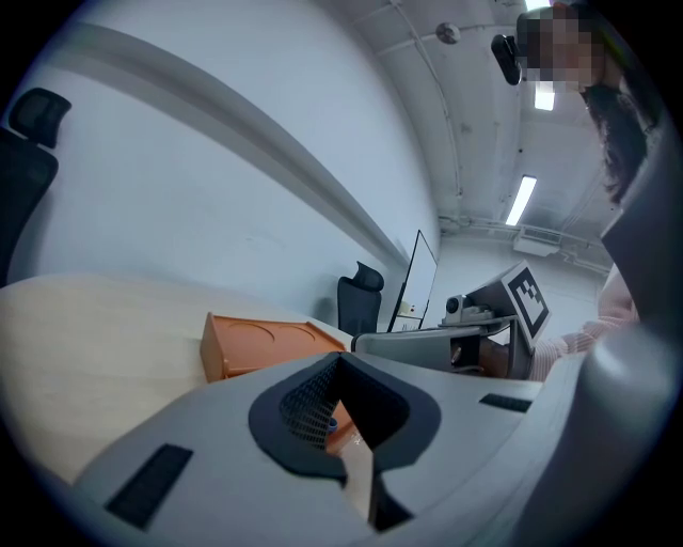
I'm wondering how far the surface at <476, 196> is from the surface at <213, 149>.
a. 260.3 in b. 142.0 in c. 77.4 in
b. 142.0 in
How far away does the surface at <213, 149> sit from the point where this was shot?
a. 18.0 in b. 9.4 in c. 66.0 in d. 34.5 in
a. 18.0 in
the depth at the surface at <251, 276>?
a. 50.8 in b. 28.9 in c. 89.1 in
b. 28.9 in
Which is the far one, the surface at <476, 196> or the surface at <218, 266>?
a. the surface at <218, 266> b. the surface at <476, 196>
b. the surface at <476, 196>
